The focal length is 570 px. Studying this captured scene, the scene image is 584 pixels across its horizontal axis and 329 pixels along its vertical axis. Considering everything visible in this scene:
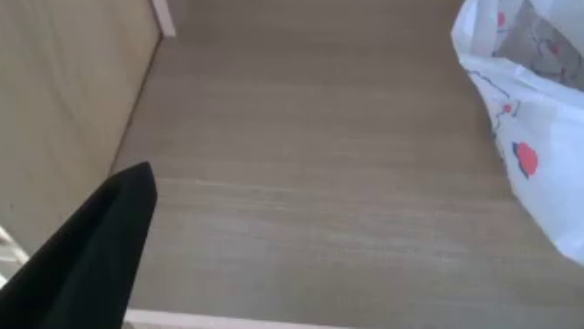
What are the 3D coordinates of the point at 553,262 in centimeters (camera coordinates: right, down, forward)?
(21.9, 8.3, 47.0)

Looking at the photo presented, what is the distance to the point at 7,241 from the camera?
0.40 m

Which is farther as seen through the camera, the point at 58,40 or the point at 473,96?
the point at 473,96

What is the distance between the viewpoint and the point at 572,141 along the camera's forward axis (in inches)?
15.31

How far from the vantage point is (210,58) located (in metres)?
0.63

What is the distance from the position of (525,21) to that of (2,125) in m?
0.51

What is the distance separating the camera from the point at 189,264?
481 millimetres

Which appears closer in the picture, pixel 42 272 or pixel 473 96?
pixel 42 272

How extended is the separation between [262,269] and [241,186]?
0.287 feet

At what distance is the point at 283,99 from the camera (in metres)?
0.59

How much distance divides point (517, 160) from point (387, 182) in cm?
12.5

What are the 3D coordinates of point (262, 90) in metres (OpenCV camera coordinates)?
(-0.030, -0.073, 0.599)

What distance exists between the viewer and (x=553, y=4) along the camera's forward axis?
2.014 feet

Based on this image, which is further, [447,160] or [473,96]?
[473,96]

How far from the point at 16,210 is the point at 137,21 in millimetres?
258

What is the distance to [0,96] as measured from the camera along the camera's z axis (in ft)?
1.25

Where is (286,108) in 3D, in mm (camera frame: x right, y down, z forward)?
(-6, -54, 585)

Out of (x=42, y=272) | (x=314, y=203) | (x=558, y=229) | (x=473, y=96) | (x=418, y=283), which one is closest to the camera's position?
(x=42, y=272)

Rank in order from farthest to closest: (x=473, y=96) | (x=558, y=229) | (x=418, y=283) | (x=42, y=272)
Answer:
(x=473, y=96), (x=418, y=283), (x=558, y=229), (x=42, y=272)

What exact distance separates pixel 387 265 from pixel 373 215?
5.0 cm

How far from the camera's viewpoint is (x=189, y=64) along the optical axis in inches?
24.60

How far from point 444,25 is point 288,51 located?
18.0cm

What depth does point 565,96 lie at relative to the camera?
1.290 ft
